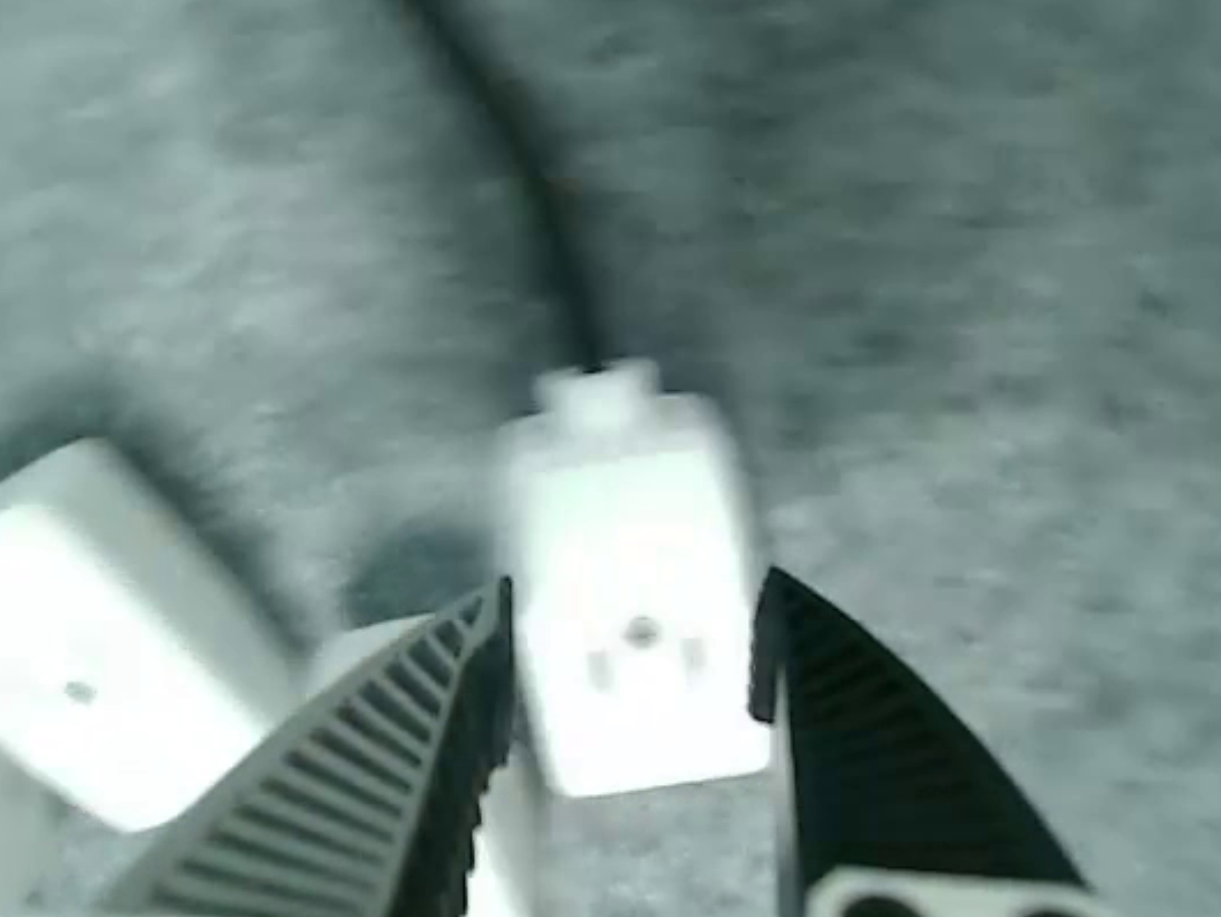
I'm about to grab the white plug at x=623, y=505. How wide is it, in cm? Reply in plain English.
roughly 3.0 cm
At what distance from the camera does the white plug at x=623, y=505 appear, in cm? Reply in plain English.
It's 12.5 cm away.
